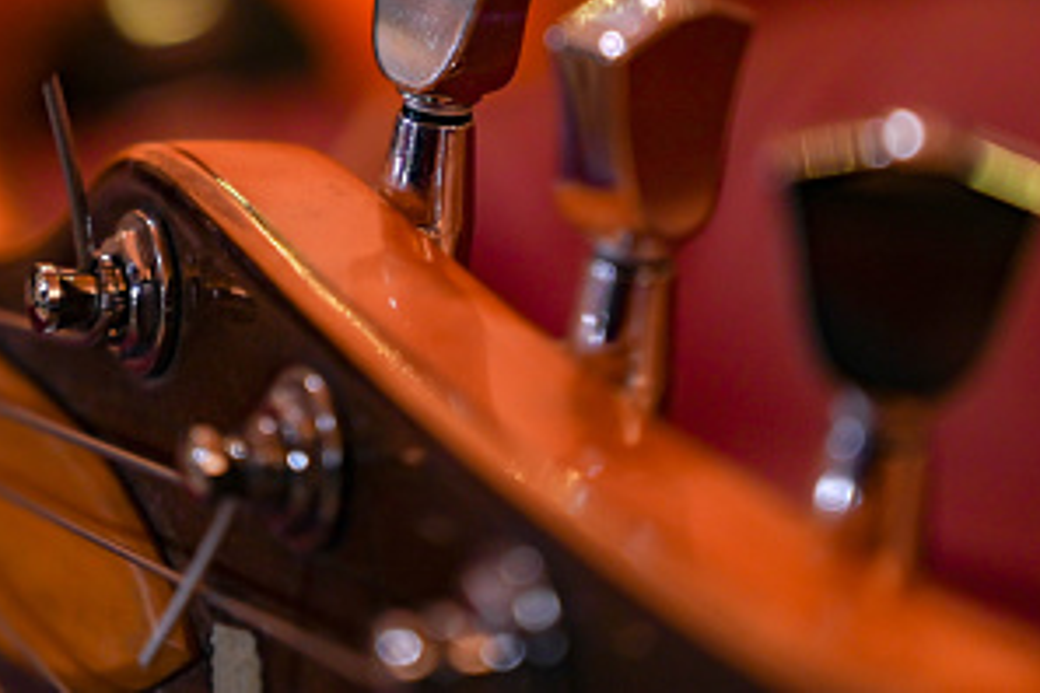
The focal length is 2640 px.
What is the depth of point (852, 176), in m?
0.166
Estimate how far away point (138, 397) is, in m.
0.191
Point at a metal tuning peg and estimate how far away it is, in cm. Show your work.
Pixel: (901, 295)
Edges: (866, 551), (929, 120)
Size in the image = √((929 − 866)² + (551 − 120)²) = 436 px
Real size ≈ 2.8 cm
Depth = focal length × real size ÷ size in the image = 2640 × 2.8 ÷ 436 = 17.0 cm
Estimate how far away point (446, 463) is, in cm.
16.1
